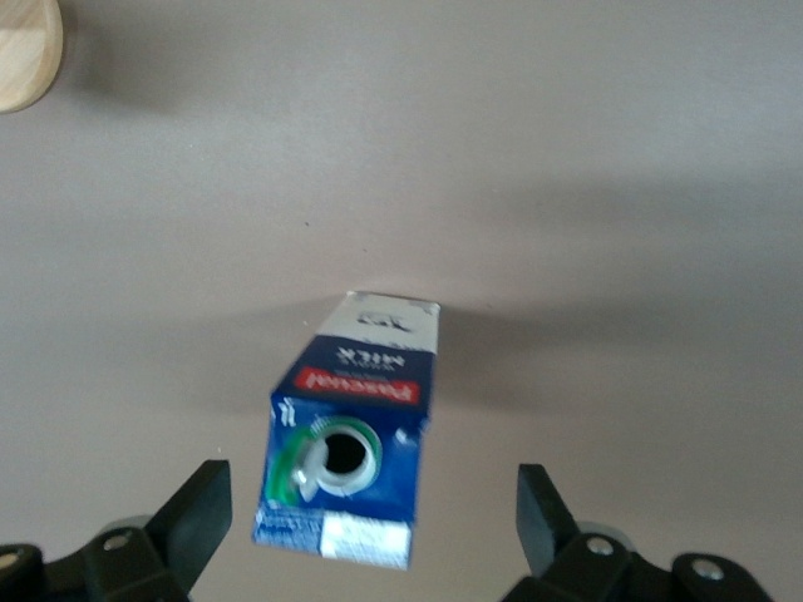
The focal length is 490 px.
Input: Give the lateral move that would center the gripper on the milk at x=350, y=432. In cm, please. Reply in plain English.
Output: From here, 1.3 cm to the left.
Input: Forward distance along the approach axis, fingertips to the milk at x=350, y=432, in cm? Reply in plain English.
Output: About 4.1 cm.
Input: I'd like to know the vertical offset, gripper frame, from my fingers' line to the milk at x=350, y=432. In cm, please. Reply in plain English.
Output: It's 0.6 cm up.
